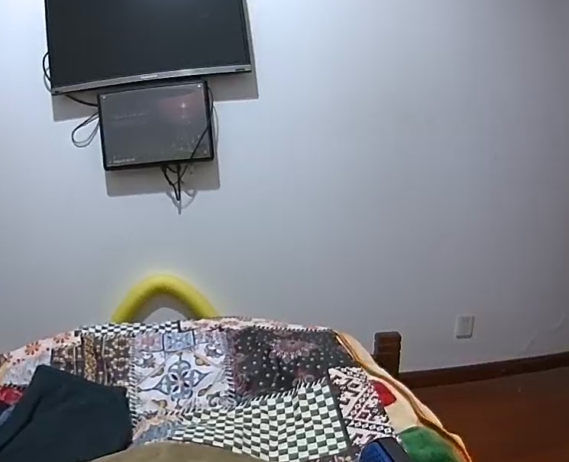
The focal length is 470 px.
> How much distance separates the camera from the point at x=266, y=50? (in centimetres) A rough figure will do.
168 centimetres
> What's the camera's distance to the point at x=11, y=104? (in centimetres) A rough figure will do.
155 centimetres
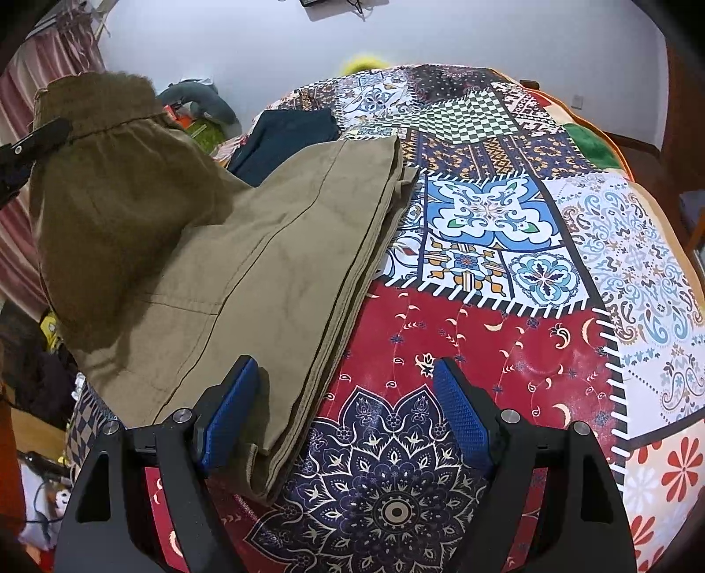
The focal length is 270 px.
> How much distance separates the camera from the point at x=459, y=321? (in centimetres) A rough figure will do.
15 centimetres
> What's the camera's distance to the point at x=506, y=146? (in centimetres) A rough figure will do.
30 centimetres
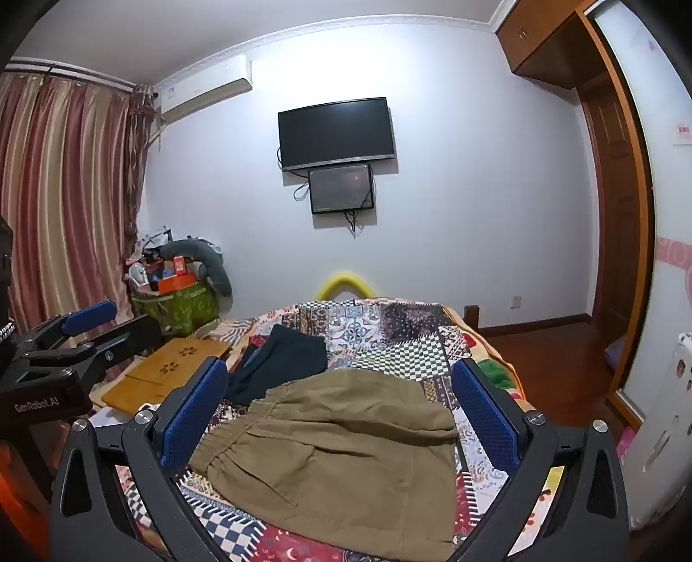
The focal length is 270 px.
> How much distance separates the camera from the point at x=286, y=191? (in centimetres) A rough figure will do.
169 centimetres
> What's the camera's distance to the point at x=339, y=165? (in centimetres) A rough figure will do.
155 centimetres
